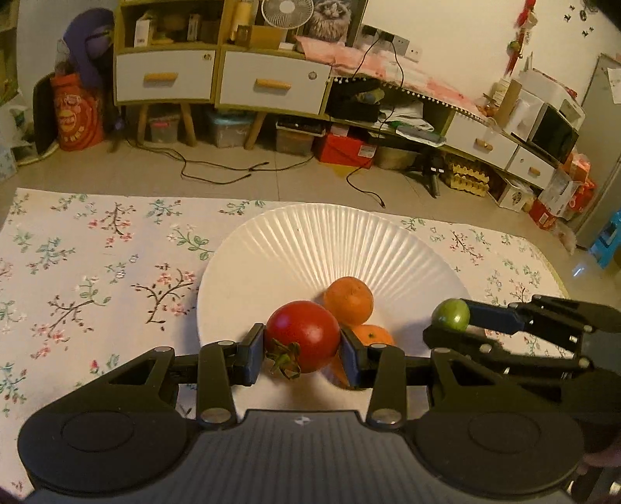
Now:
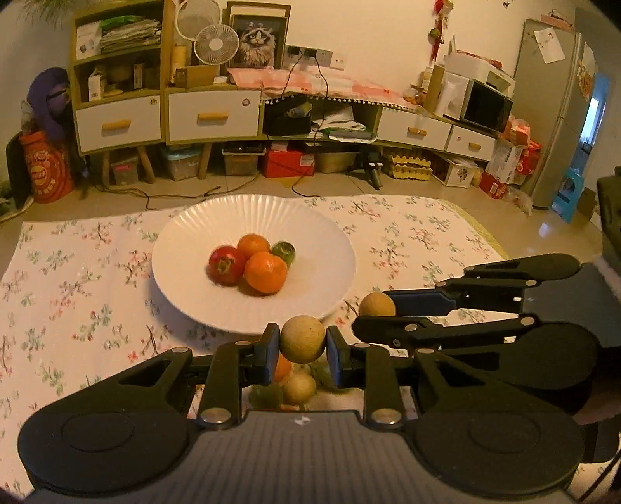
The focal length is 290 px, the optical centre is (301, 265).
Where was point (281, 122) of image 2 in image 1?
[347, 105]
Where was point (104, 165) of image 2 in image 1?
[140, 119]
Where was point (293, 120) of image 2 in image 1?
[361, 105]
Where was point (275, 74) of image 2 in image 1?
[348, 51]
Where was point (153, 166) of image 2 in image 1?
[196, 127]
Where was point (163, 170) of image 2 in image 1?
[206, 133]
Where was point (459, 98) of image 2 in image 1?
[530, 119]
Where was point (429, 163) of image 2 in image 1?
[487, 179]
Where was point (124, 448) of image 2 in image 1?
on the gripper
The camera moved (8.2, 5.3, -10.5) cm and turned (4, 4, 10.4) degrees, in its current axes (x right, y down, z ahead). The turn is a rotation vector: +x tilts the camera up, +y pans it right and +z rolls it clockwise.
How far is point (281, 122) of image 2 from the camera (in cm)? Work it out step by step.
In image 1: (347, 105)
Lens distortion: too large to triangulate
Depth ≈ 107.1 cm
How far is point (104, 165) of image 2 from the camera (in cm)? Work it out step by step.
In image 1: (140, 119)
Lens distortion: too large to triangulate
Depth ≈ 96.1 cm
